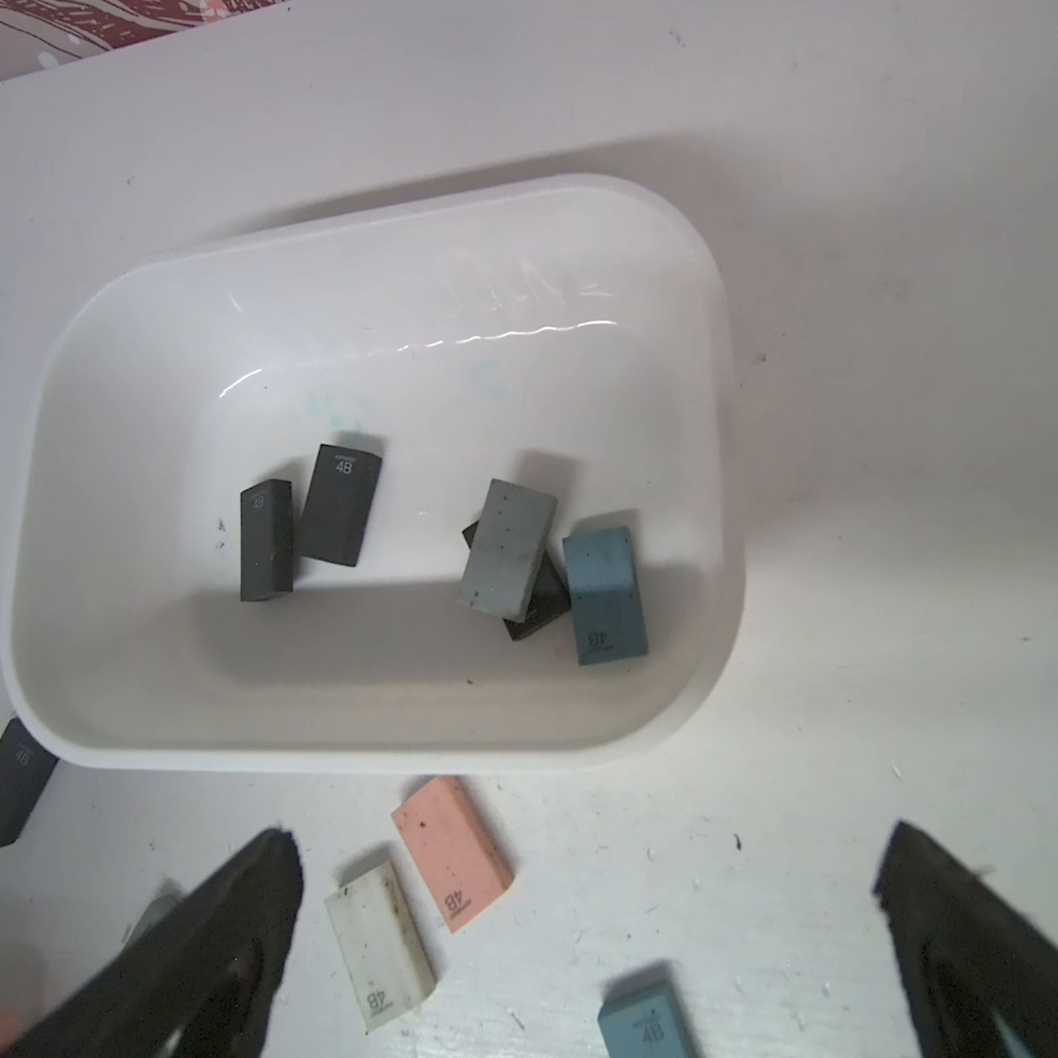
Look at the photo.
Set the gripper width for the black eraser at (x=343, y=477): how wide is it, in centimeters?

Roughly 2.7 centimeters.

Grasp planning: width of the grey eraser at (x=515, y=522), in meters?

Roughly 0.026 meters.

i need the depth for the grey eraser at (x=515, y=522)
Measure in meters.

Close to 0.216 meters.

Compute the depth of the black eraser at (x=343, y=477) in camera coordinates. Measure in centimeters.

I'd estimate 24.5 centimeters.

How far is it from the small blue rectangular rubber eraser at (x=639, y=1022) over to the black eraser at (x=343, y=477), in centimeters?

Estimated: 21.0 centimeters.

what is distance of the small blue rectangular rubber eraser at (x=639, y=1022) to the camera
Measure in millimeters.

192 millimeters.

